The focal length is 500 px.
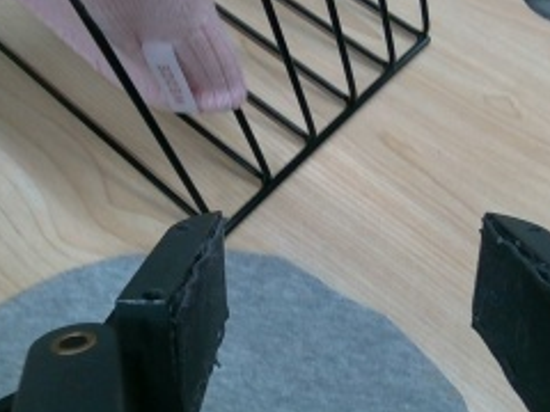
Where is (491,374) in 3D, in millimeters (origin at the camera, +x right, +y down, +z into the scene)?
(86, 66, 189)

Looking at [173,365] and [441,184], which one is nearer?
[173,365]

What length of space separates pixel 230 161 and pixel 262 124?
0.083 feet

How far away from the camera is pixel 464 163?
0.23 m

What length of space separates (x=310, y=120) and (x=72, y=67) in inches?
4.85

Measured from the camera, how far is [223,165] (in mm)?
230

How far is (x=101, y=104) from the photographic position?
0.24m

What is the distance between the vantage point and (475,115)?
0.806ft

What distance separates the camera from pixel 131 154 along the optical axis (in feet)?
0.76

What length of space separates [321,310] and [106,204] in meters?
0.10

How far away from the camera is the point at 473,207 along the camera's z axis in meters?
0.22

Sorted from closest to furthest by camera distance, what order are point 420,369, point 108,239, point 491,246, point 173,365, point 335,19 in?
point 173,365 < point 491,246 < point 420,369 < point 108,239 < point 335,19

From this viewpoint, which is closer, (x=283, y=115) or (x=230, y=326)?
(x=230, y=326)

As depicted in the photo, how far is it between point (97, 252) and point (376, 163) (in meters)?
0.13

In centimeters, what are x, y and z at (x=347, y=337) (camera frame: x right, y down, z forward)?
(2.8, 5.0, 18.8)

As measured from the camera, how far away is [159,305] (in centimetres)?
7.0

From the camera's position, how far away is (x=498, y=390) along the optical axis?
7.33 inches

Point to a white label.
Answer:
[170,78]
